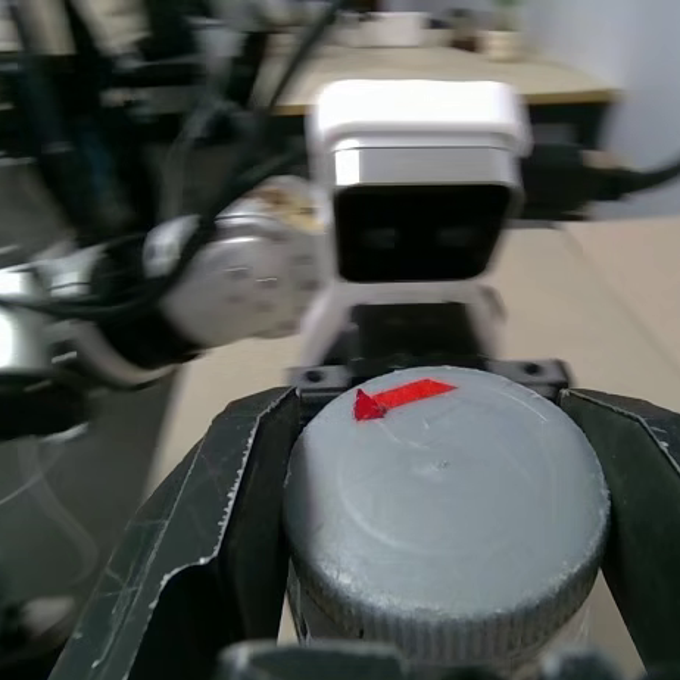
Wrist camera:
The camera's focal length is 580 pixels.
Prompt: How much is the width of the lid in cm?
Response: Approx. 4.4 centimetres

